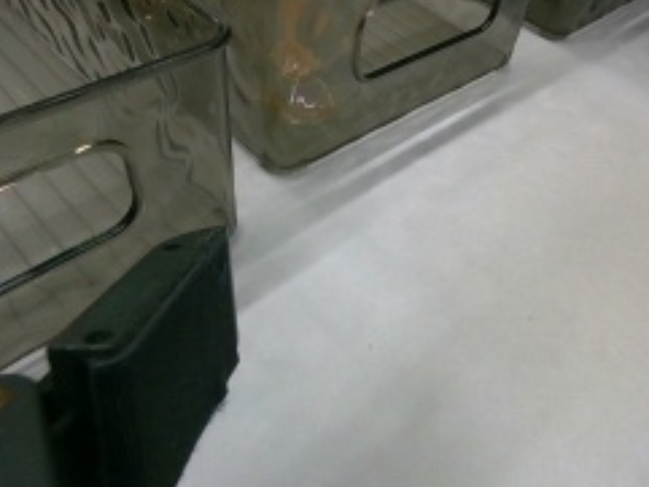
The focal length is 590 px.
| pixel x=496, y=291 camera range | 19.6 centimetres |
| pixel x=135, y=6 depth (from camera) | 18.5 centimetres |
| deeper object, the white table sheet at x=531, y=340 vs pixel x=259, y=203 | Pixel x=259, y=203 |
